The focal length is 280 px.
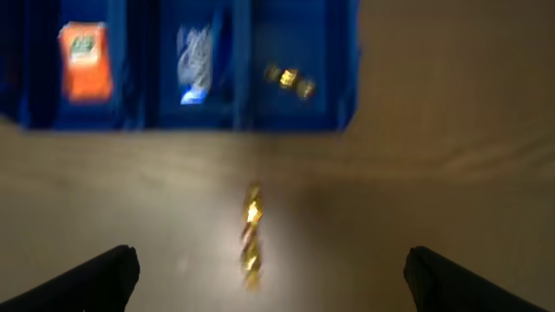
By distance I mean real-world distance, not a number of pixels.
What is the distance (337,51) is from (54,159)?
30.8 centimetres

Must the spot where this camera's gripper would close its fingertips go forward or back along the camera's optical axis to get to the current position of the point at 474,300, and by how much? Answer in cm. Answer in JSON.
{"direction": "back", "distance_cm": 3.0}

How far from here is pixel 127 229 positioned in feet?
0.98

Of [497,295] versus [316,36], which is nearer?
[497,295]

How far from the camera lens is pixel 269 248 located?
31.1 centimetres

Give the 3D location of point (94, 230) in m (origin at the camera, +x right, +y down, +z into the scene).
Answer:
(-0.189, 0.076, 0.295)

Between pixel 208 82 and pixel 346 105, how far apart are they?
5.39 inches

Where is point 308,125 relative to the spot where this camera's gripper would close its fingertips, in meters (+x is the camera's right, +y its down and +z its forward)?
(0.032, -0.064, 0.188)

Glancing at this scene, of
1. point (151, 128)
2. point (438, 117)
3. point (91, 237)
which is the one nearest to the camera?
point (151, 128)

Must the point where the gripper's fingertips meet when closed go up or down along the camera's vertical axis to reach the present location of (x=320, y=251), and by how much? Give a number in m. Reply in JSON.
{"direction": "down", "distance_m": 0.073}

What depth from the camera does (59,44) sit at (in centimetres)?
28.7

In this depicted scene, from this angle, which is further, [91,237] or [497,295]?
[91,237]

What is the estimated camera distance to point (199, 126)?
10.85 inches

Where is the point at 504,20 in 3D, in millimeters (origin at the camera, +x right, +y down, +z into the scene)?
(279, -169, 345)

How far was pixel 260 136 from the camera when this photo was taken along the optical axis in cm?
31.3

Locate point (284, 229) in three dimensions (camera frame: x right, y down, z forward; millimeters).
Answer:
(10, 78, 314)

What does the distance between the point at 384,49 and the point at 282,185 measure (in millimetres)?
198

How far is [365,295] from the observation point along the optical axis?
320 mm

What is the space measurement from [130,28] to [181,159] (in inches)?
5.15

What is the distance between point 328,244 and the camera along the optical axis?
0.32 m

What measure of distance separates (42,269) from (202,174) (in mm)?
188

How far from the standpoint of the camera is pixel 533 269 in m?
0.34

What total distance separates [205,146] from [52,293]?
9.74 inches

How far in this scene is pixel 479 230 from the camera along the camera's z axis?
0.34m

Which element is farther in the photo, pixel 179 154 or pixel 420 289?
pixel 179 154

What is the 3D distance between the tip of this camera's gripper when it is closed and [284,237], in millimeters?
221

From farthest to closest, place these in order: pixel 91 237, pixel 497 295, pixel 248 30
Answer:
pixel 91 237 → pixel 248 30 → pixel 497 295
